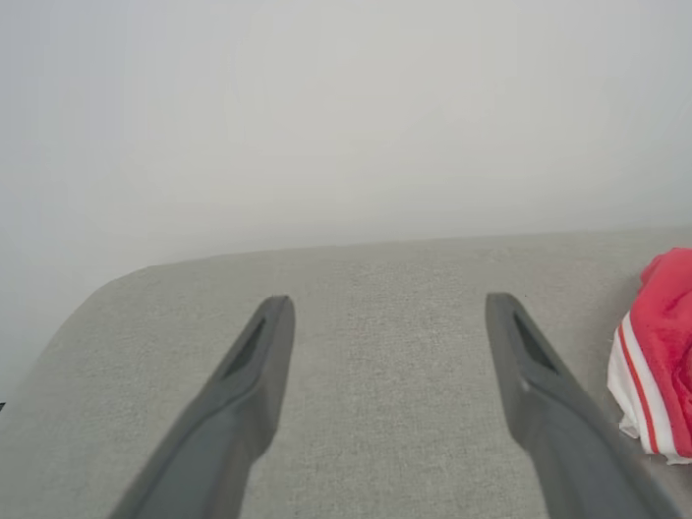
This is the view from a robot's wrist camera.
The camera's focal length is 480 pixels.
what depth is pixel (359, 208) at
I need it in inches. -> 23.4in.
Work out how far pixel (664, 425) is from the camera's viewpoint. I need it in inches. -> 9.7in.
What is the depth value of pixel (470, 254), in inches? -> 16.5in.
